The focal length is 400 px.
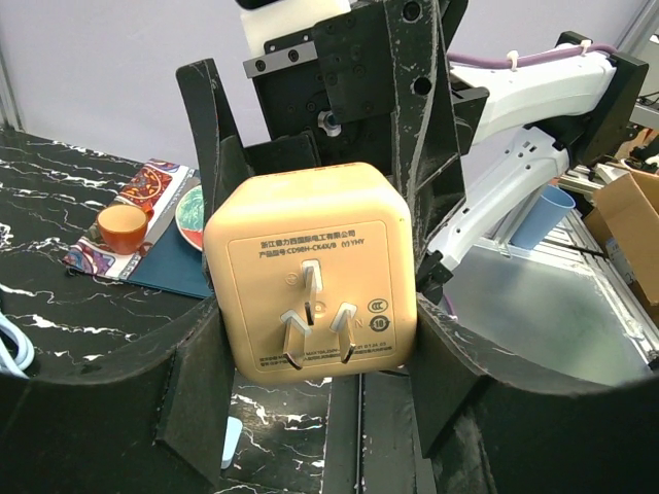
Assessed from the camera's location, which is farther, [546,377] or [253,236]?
[253,236]

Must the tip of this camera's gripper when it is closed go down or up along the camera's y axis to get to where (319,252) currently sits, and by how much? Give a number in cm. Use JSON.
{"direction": "up", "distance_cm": 1.9}

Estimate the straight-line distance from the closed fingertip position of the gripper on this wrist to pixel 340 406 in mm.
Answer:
390

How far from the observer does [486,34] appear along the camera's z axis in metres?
0.650

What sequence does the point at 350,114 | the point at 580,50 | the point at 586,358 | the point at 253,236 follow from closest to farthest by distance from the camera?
the point at 253,236, the point at 350,114, the point at 580,50, the point at 586,358

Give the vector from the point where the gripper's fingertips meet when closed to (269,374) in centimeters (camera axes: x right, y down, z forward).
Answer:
(-1.7, 1.8, -2.7)

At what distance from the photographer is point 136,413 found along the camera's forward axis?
65 millimetres

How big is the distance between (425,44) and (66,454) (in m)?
0.181

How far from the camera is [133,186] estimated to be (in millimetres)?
691

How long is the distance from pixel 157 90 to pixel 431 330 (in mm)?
777

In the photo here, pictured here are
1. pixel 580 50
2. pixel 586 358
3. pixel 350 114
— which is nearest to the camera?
pixel 350 114

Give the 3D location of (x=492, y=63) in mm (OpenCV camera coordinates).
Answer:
(151, -175, 371)

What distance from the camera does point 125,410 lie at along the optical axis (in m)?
0.061

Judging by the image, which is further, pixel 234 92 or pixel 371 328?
pixel 234 92

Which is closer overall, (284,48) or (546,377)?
(546,377)

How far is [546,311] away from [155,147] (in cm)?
81.0

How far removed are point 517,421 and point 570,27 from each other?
2.547 feet

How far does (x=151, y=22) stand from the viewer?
664 millimetres

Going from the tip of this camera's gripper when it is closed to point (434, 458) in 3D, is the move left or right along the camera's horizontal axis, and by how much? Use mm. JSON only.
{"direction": "right", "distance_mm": 31}

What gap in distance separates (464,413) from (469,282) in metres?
0.685

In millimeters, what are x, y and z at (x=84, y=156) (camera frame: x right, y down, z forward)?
(-457, -174, 738)

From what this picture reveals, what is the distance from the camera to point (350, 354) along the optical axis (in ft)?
0.361

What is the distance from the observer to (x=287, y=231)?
0.105 metres

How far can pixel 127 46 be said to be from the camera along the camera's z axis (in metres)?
0.691

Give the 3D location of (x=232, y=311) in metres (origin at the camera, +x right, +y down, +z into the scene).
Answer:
(-0.028, 0.017, 0.114)

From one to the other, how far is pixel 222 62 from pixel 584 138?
1.866 feet

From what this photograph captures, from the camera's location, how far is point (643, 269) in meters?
0.838
